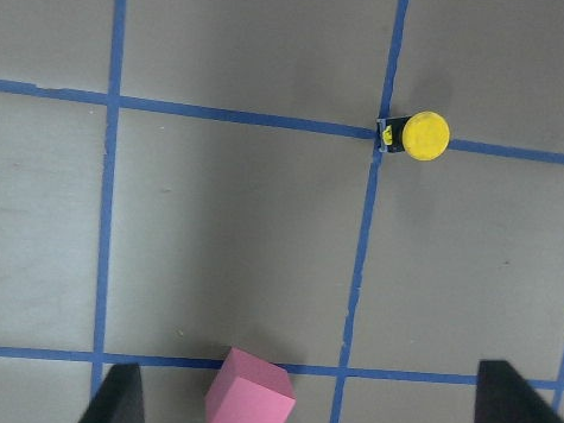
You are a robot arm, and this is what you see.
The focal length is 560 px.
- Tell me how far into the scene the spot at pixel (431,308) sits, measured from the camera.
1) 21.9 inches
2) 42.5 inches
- 1
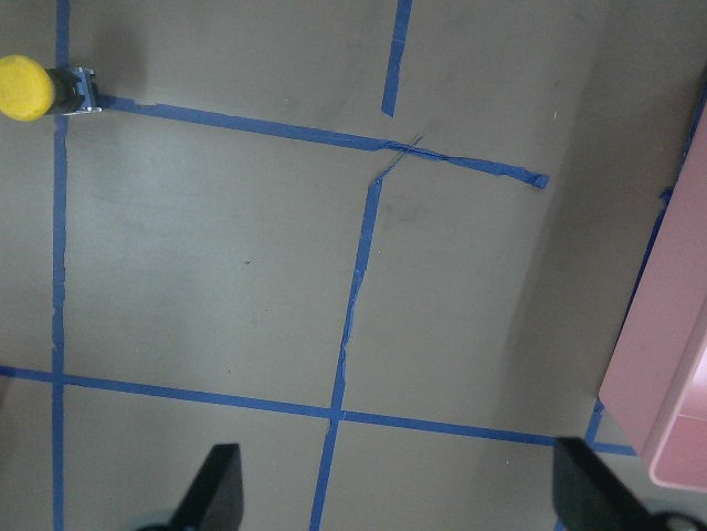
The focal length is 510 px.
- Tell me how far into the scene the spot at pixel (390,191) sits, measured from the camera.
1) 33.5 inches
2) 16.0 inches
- 2
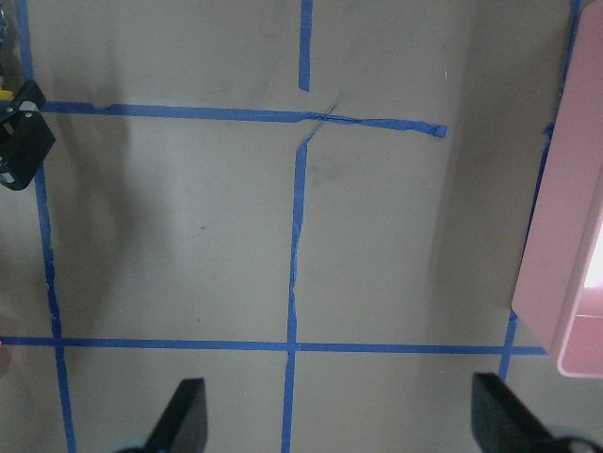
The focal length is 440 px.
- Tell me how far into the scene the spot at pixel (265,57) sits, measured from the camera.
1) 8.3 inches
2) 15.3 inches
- 2
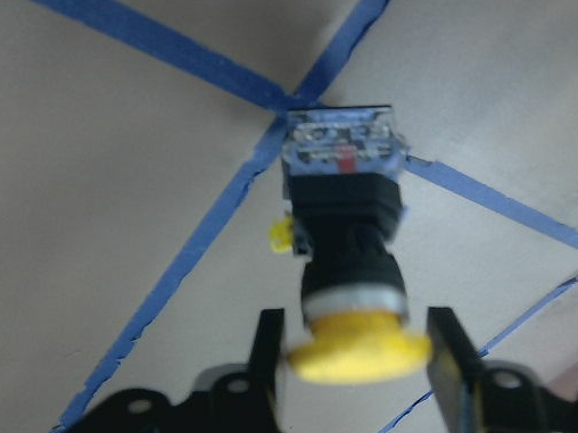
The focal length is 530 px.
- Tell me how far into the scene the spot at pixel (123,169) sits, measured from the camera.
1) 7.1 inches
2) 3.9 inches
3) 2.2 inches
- 1
